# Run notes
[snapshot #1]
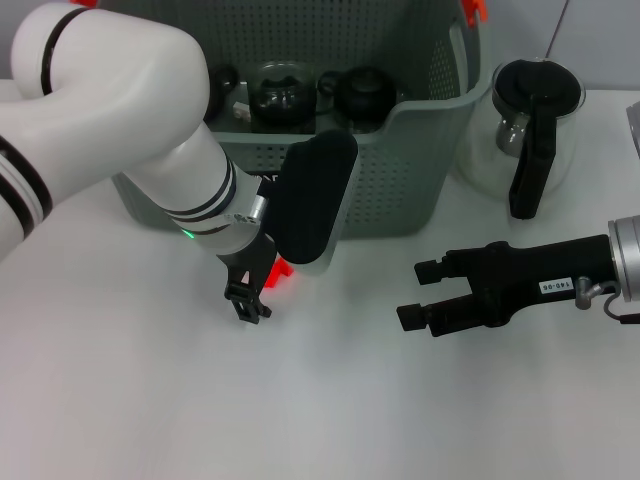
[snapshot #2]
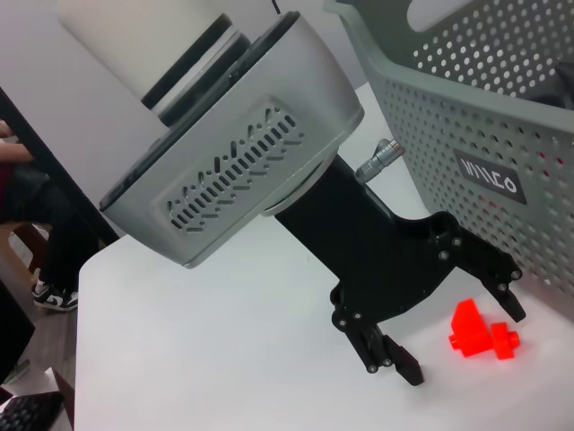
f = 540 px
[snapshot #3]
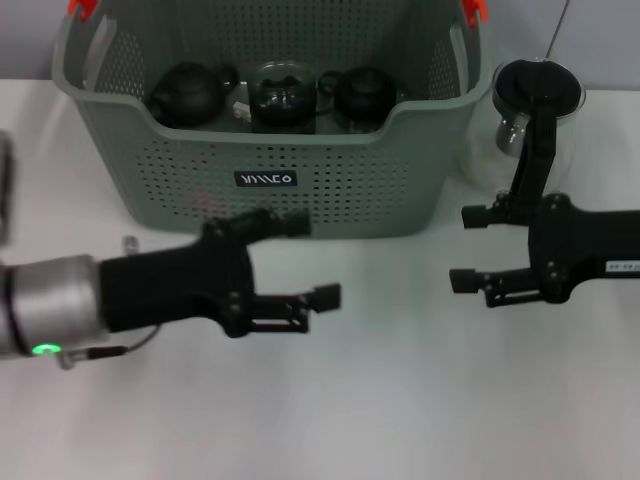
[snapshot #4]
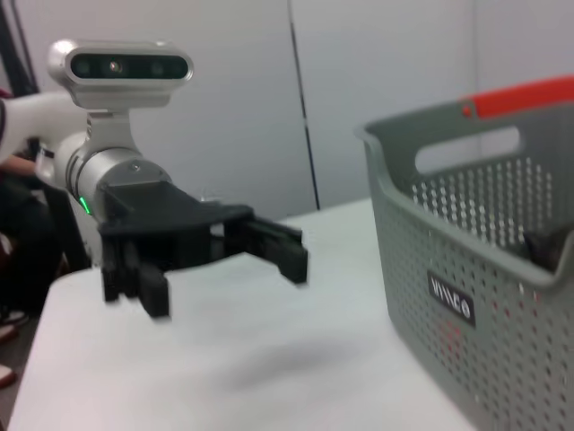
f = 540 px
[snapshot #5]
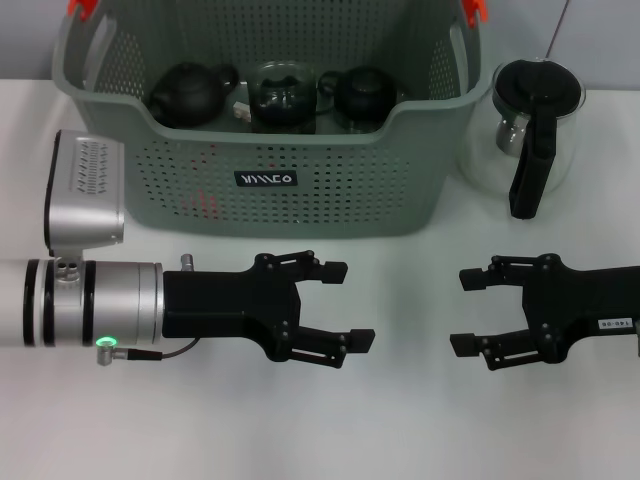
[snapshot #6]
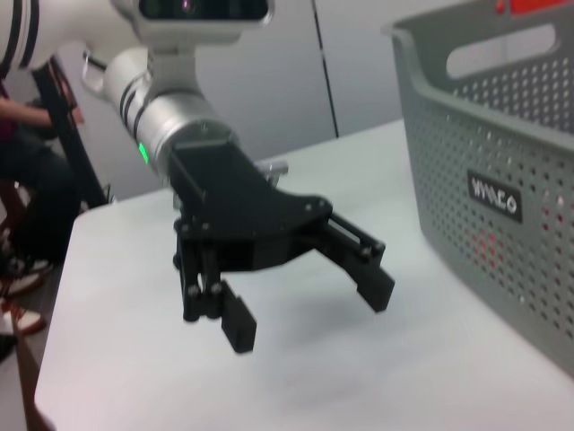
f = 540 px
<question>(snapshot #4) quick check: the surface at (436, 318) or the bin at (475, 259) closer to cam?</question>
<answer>bin at (475, 259)</answer>
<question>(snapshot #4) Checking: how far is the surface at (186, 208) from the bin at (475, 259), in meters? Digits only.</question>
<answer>0.208</answer>
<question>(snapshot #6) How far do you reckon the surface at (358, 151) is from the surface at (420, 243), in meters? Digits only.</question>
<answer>0.272</answer>
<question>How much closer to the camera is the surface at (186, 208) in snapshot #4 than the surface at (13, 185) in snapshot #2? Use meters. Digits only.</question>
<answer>1.622</answer>
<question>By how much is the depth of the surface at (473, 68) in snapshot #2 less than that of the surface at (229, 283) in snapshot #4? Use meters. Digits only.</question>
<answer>0.205</answer>
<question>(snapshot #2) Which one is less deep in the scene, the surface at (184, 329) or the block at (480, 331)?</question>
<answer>block at (480, 331)</answer>
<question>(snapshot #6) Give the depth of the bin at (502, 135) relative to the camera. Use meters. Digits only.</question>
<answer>0.309</answer>
